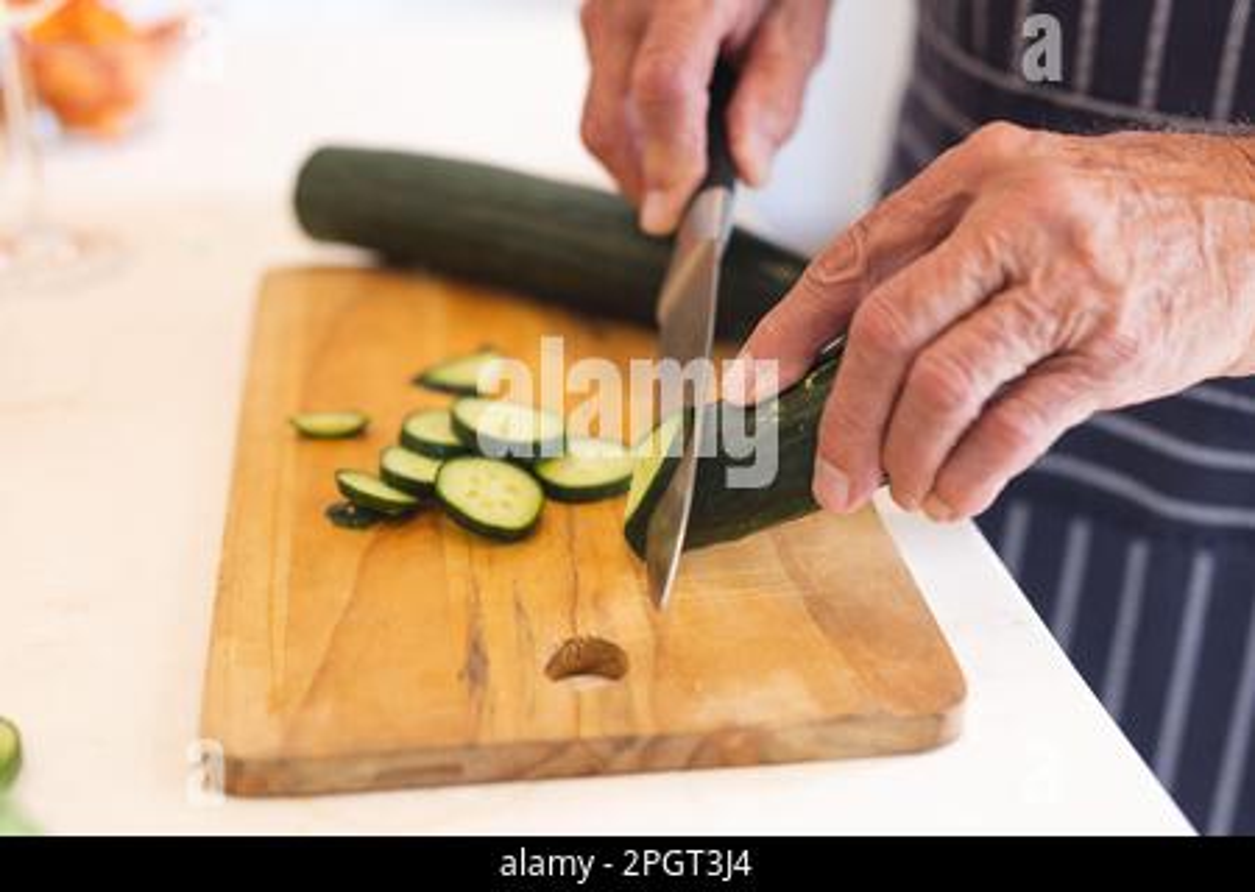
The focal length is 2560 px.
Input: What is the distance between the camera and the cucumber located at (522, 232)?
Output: About 112.9 centimeters.
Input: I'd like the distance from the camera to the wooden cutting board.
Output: About 88.2 centimeters.
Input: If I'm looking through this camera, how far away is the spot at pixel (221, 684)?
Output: About 84.1 centimeters.
